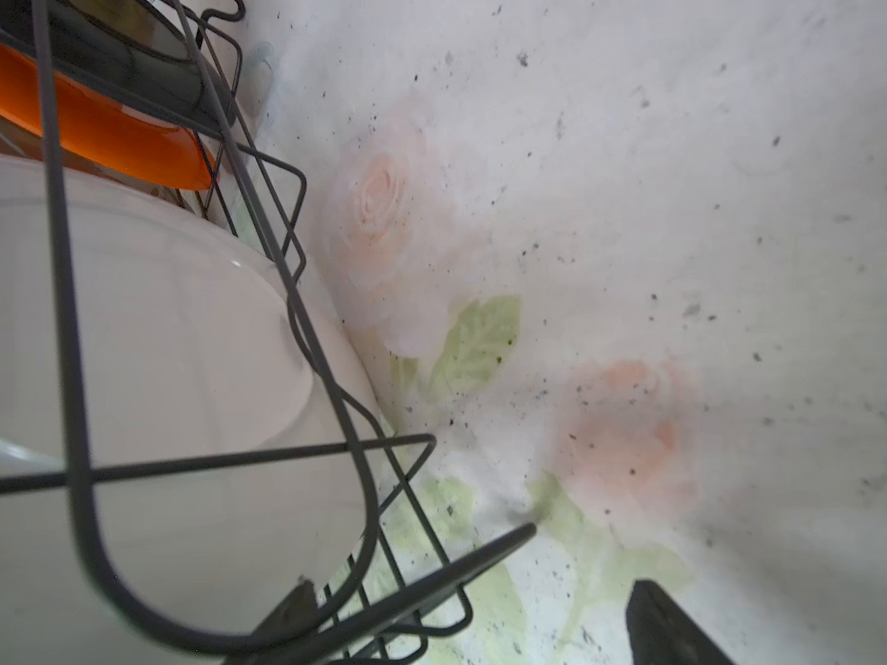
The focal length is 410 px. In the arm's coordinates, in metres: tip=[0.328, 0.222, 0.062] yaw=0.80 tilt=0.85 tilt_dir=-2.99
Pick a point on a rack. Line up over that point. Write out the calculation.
Rack: pixel (328, 645)
Where the gripper would land: (574, 538)
Offset right in the picture: about -0.006 m
Offset up in the picture: about 0.004 m
Picture right, in the arm's axes = (cos(yaw), sin(yaw)) = (cos(0.80), sin(0.80)) = (0.697, 0.717)
Picture up, in the arm's axes = (-sin(yaw), cos(yaw)) = (-0.717, 0.697)
Move = offset right * picture right + offset up * picture up = -0.006 * (0.697, 0.717) + 0.004 * (-0.717, 0.697) = (-0.007, -0.002) m
Target = tip + move = (0.328, 0.222) + (-0.007, -0.002) = (0.321, 0.220) m
Length of the move = sqrt((-0.007)^2 + (-0.002)^2) = 0.007 m
Lined up to begin with (within 0.02 m)? 0.007 < 0.02, so yes
